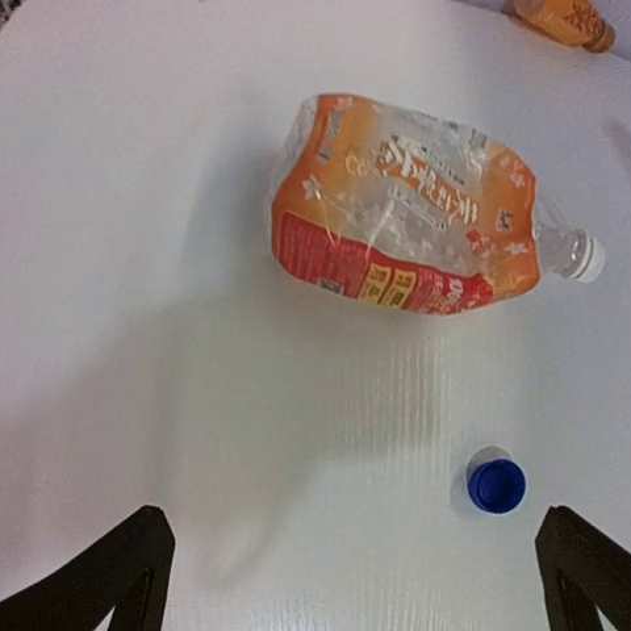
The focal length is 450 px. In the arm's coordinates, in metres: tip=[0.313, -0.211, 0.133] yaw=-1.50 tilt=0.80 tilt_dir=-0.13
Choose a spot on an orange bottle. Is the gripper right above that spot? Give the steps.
Orange bottle: at (396, 224)
Where the gripper would land: (302, 497)
Error right in the image ≈ 0.036 m
Error up in the image ≈ 0.130 m
Image right, in the arm's axes = (cos(yaw), sin(yaw)) = (cos(-1.50), sin(-1.50)) = (0.071, -0.997)
Image up, in the arm's axes = (-sin(yaw), cos(yaw)) = (0.997, 0.071)
Move = error right × image right + error up × image up = 0.036 × (0.071, -0.997) + 0.130 × (0.997, 0.071) = (0.132, -0.027) m
Goal = tip + move = (0.313, -0.211) + (0.132, -0.027) = (0.445, -0.238) m
Distance to move = √(0.132² + (-0.027)²) = 0.135 m
Lined up (within 0.02 m)? 0.135 ≥ 0.02, so no
